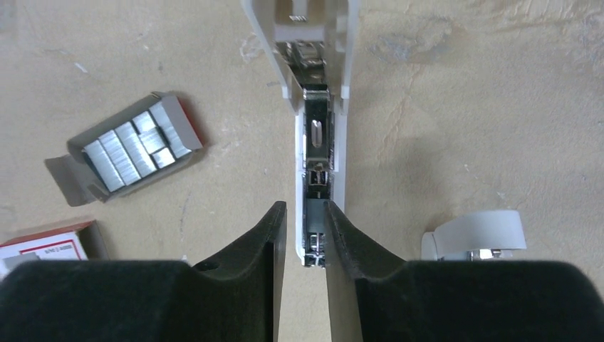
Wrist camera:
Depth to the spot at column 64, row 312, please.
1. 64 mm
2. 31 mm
2.
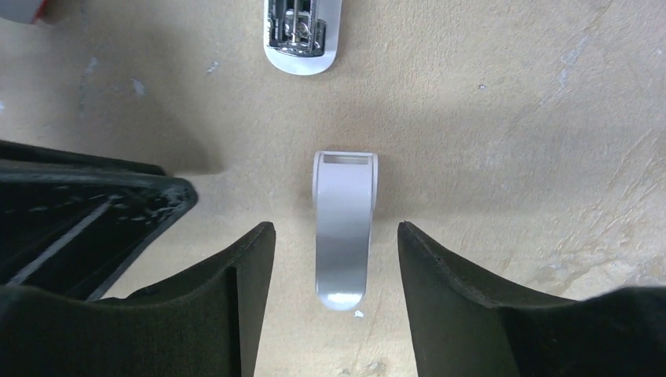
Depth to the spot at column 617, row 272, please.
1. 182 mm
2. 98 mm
1.
